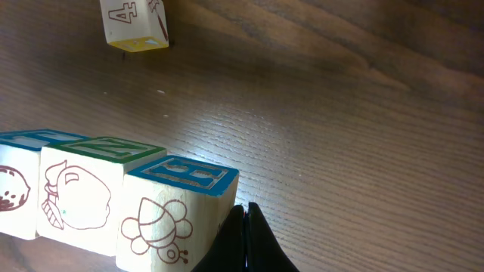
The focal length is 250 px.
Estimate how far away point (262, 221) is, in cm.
7.7
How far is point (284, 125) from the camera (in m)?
0.171
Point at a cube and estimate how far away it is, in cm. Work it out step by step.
Pixel: (133, 17)
Opposite edges: (104, 26), (165, 26)
Size in the image = 165 − 104 = 61 px
Real size ≈ 3.7 cm
Distance = focal length × real size ÷ size in the image = 250 × 3.7 ÷ 61 = 15.2 cm
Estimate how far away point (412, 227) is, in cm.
17.0
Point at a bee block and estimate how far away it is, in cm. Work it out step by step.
Pixel: (180, 189)
Opposite edges: (123, 210), (222, 220)
Size in the image = √((222 − 123)² + (220 − 210)²) = 100 px
Real size ≈ 3.2 cm
Distance = focal length × real size ÷ size in the image = 250 × 3.2 ÷ 100 = 8.0 cm
